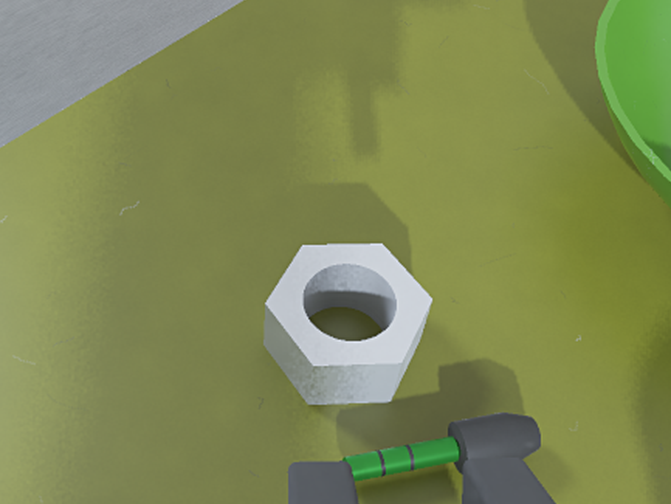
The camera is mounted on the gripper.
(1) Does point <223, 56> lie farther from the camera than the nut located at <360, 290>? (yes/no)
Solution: yes
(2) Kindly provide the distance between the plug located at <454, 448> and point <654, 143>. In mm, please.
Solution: approx. 140 mm
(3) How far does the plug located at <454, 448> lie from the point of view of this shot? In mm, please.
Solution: approx. 210 mm
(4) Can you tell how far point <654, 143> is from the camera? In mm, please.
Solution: approx. 289 mm
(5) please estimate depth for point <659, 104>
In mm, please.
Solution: approx. 301 mm
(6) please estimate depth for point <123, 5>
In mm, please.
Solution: approx. 1342 mm
